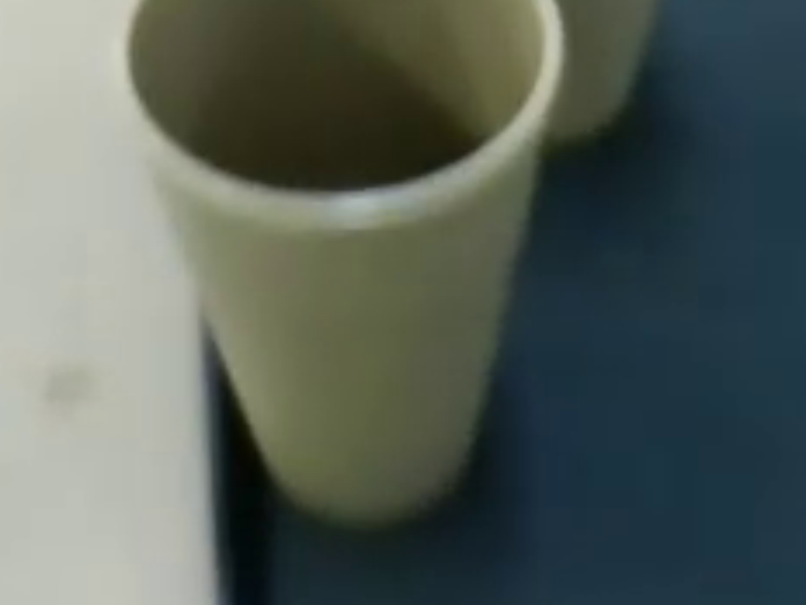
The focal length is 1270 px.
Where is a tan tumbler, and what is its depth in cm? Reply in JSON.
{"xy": [345, 53], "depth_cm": 28.9}
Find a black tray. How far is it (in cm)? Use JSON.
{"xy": [772, 505], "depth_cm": 36.4}
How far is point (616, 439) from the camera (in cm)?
37.5
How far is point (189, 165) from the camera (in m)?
0.221
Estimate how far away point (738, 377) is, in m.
0.384
